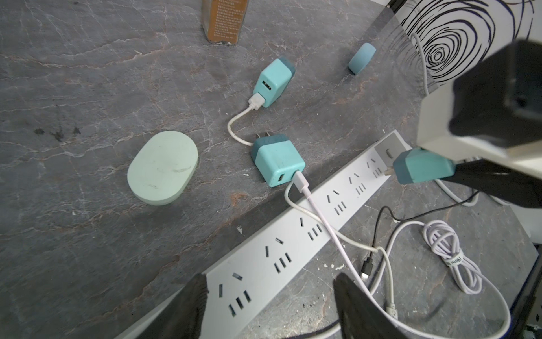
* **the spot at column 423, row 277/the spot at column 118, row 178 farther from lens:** The spot at column 423, row 277.
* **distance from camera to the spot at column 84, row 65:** 17.4 centimetres.
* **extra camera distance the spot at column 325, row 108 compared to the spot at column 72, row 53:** 11.9 centimetres.
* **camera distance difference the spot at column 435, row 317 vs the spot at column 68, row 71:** 7.2 centimetres.
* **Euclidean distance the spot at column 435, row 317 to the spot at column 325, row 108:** 29.6 centimetres.
